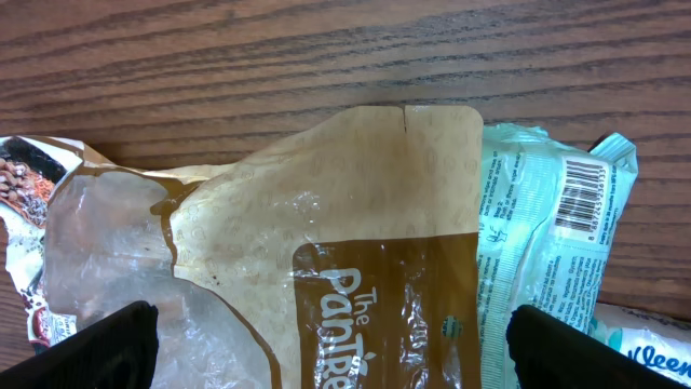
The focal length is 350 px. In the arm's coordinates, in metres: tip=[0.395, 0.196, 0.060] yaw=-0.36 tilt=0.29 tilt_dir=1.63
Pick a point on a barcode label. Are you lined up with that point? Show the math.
Barcode label: at (579, 212)
Where the gripper would land: (349, 291)
Error right in the image ≈ 0.078 m
Error up in the image ≈ 0.024 m
Image right, in the arm's axes = (cos(yaw), sin(yaw)) = (cos(-0.36), sin(-0.36)) = (0.936, -0.352)
Image up, in the arm's axes = (-sin(yaw), cos(yaw)) = (0.352, 0.936)
Move = error right × image right + error up × image up = 0.078 × (0.936, -0.352) + 0.024 × (0.352, 0.936) = (0.081, -0.005) m
New position = tip + move = (0.395, 0.196) + (0.081, -0.005) = (0.476, 0.191) m
Distance to move = √(0.081² + (-0.005)²) = 0.081 m
Lined up (within 0.02 m)? 0.081 ≥ 0.02, so no
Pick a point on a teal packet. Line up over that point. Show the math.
Teal packet: at (555, 187)
Where the gripper would land: (349, 291)
Error right in the image ≈ 0.069 m
Error up in the image ≈ 0.032 m
Image right, in the arm's axes = (cos(yaw), sin(yaw)) = (cos(-0.36), sin(-0.36)) = (0.936, -0.352)
Image up, in the arm's axes = (-sin(yaw), cos(yaw)) = (0.352, 0.936)
Move = error right × image right + error up × image up = 0.069 × (0.936, -0.352) + 0.032 × (0.352, 0.936) = (0.076, 0.006) m
New position = tip + move = (0.395, 0.196) + (0.076, 0.006) = (0.471, 0.202) m
Distance to move = √(0.076² + 0.006²) = 0.076 m
Lined up already (within 0.02 m)? 0.076 ≥ 0.02, so no
